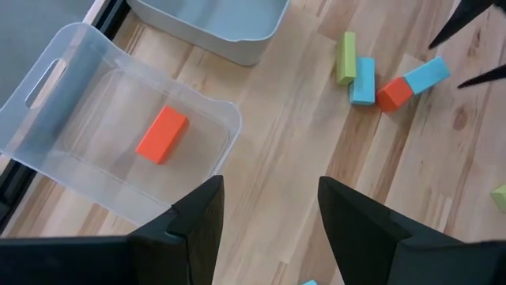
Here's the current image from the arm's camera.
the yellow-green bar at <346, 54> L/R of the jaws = right
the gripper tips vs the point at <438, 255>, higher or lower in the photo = higher
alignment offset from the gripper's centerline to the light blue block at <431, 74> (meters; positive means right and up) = +0.222, +0.029
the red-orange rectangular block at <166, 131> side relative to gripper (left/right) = left
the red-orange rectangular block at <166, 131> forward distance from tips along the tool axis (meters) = 0.174
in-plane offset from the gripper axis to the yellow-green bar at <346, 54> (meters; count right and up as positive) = +0.106, +0.053
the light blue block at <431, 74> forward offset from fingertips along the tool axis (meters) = 0.251
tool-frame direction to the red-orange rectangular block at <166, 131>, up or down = down
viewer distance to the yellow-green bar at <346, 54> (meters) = 0.325
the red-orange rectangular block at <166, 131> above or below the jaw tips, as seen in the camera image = above
